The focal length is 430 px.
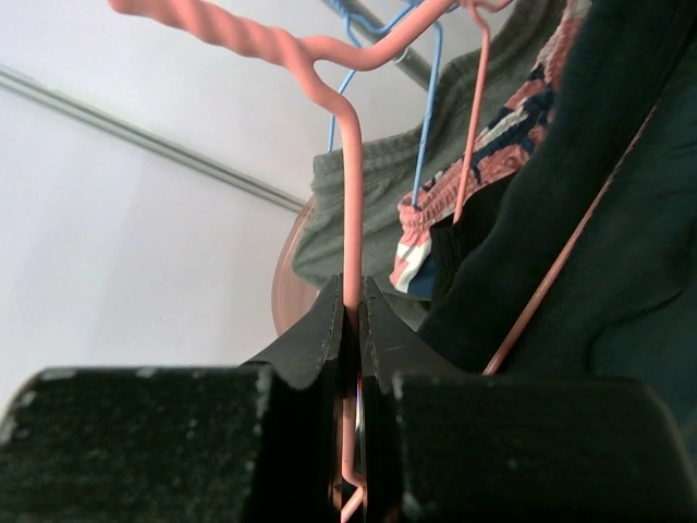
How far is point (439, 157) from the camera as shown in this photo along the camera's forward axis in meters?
0.35

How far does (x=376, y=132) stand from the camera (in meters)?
0.82

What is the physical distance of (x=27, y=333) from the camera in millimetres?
683

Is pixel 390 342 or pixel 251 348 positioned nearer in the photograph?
pixel 390 342

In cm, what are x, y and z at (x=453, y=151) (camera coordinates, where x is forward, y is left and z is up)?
(34.5, -8.0, 6.8)

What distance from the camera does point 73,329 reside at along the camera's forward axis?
725 mm

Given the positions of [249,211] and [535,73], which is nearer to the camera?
[535,73]

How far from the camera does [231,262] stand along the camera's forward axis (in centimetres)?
96.2

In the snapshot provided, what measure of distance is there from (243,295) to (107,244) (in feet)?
0.97

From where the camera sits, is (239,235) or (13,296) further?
(239,235)

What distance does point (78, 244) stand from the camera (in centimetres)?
76.8

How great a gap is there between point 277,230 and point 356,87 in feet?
1.49

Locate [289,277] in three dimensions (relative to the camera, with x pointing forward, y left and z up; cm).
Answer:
(99.2, 15.0, -9.3)

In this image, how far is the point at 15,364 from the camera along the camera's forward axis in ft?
2.17

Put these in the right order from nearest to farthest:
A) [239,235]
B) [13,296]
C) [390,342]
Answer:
[390,342] → [13,296] → [239,235]

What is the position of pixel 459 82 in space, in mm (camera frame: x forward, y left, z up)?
(332, -81, 118)

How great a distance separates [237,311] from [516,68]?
0.78 meters

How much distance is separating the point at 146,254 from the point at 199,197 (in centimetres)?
18.0

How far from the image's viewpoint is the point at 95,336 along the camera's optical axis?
744mm

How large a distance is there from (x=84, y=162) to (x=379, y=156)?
709 mm

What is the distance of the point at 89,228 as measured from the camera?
788mm

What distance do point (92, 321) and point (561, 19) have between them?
822mm

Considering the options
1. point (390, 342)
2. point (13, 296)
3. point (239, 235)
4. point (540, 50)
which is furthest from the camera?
point (239, 235)
